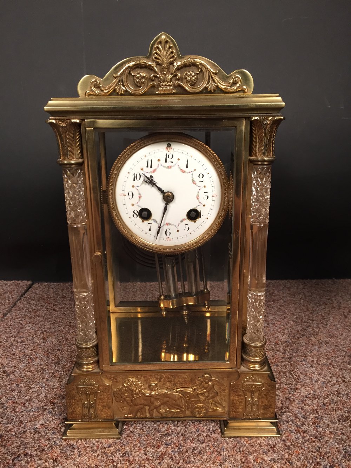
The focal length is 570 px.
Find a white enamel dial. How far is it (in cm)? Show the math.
Location: (168, 192)
Endpoints: (108, 184), (227, 202)
Size in pixels = √((227 - 108)² + (202 - 184)²) = 120 px
True size ≈ 10.6 cm
Distance = focal length × true size / size in pixels = 570 × 10.6 / 120 = 50.4 cm
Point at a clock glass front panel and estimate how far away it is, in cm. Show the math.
Location: (173, 269)
Endpoints: (167, 142), (167, 361)
Size in pixels = 361 - 142 = 219 px
True size ≈ 20.6 cm
Distance = focal length × true size / size in pixels = 570 × 20.6 / 219 = 53.6 cm
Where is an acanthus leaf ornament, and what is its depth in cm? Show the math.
Location: (165, 74)
Endpoints: (79, 81), (249, 73)
Size in pixels = √((249 - 79)² + (81 - 73)²) = 170 px
True size ≈ 14.4 cm
Distance = focal length × true size / size in pixels = 570 × 14.4 / 170 = 48.3 cm
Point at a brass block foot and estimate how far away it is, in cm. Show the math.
Location: (250, 428)
Endpoints: (220, 428), (277, 428)
Size in pixels = 277 - 220 = 57 px
True size ≈ 5.4 cm
Distance = focal length × true size / size in pixels = 570 × 5.4 / 57 = 54.0 cm
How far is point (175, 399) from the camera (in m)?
0.541
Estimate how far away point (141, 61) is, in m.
0.479
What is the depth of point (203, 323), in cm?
56.0
